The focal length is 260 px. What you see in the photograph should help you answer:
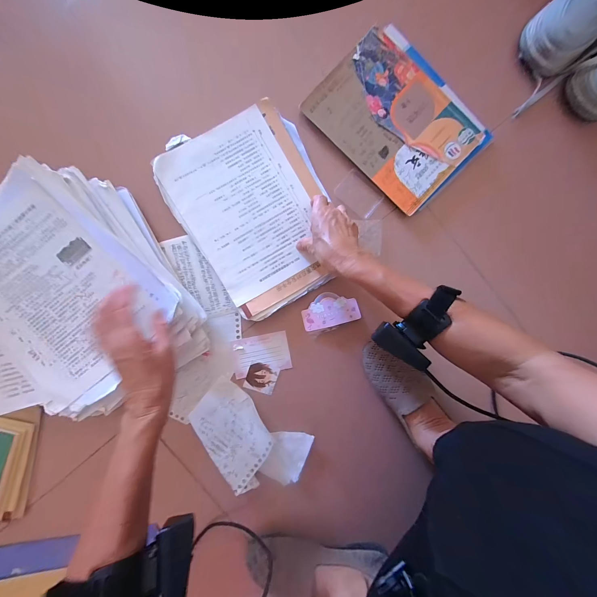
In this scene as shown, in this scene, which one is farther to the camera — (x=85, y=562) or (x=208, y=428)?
(x=208, y=428)

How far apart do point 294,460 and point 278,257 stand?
0.333m

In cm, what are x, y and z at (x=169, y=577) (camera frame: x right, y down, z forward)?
(-12.2, 26.2, 24.1)

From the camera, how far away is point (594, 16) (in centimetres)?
36.8

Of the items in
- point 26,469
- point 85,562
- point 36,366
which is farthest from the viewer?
point 26,469

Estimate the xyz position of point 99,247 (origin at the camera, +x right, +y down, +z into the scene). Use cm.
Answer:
(-28.3, -7.2, 36.7)

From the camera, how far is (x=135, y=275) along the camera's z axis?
37.4cm

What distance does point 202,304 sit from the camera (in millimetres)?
423

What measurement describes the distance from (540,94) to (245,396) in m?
0.715

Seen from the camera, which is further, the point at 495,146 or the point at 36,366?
the point at 495,146

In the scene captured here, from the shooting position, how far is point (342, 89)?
0.413 meters

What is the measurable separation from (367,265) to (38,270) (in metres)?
0.457

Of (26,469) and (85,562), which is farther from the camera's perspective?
(26,469)

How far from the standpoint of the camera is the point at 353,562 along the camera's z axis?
401 millimetres

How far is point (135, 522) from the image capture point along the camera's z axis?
24.2 cm

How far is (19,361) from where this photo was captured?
0.364 meters

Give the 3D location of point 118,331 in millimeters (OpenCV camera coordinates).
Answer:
(-197, 37, 282)

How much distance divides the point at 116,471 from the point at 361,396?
0.352 m

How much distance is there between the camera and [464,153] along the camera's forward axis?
422 millimetres

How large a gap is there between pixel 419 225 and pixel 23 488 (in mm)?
773

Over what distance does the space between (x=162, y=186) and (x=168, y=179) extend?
0.014 meters

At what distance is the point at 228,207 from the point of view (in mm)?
417

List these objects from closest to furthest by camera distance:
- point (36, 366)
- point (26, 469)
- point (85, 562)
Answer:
1. point (85, 562)
2. point (36, 366)
3. point (26, 469)
